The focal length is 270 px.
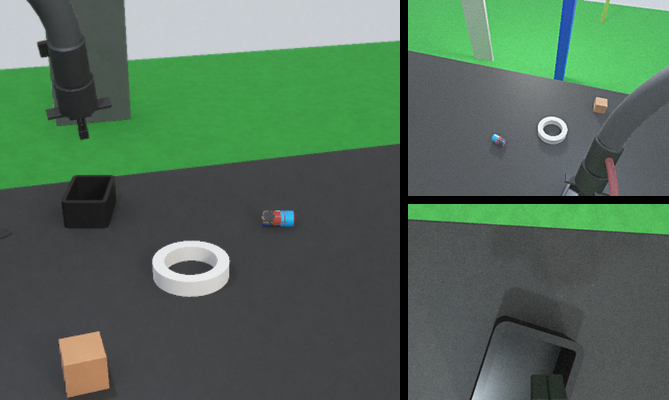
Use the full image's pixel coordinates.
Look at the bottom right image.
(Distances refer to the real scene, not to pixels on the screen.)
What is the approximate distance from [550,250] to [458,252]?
0.278ft

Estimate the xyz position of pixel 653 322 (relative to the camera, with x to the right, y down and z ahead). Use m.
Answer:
(0.117, 0.021, 0.276)

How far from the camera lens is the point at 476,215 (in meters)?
1.044

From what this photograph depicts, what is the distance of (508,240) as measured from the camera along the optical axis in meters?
0.250

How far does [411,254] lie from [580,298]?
6.30 inches

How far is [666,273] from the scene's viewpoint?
27.6cm

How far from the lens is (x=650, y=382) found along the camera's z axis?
0.278 meters

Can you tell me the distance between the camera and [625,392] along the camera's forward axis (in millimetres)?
274

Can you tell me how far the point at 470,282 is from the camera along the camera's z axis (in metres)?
0.246

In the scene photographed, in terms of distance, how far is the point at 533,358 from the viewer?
10.04 inches

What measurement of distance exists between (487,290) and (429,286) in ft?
0.171

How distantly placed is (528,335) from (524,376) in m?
0.064

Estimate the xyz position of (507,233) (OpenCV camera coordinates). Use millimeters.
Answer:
(-28, -64, 250)

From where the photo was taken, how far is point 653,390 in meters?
0.279

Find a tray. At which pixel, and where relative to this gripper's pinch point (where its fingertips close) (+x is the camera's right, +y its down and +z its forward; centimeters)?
(525, 360), offset (-1.6, 1.4, 12.2)
